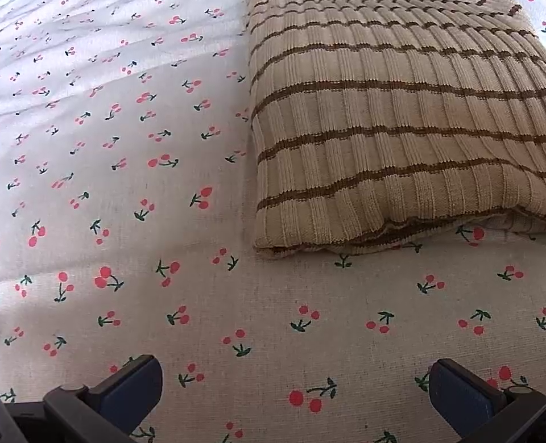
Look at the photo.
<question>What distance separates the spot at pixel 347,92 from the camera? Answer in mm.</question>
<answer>Around 198 millimetres.</answer>
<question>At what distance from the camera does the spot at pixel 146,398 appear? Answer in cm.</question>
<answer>The camera is 12.4 centimetres from the spot at pixel 146,398.</answer>
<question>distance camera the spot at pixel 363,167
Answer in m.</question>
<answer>Depth: 0.181 metres.</answer>
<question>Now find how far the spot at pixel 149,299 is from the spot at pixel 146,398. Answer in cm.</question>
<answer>The distance is about 8.1 centimetres.</answer>
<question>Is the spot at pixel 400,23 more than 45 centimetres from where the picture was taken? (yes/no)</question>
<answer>no</answer>
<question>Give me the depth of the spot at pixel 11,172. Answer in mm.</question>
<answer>It's 284 millimetres away.</answer>
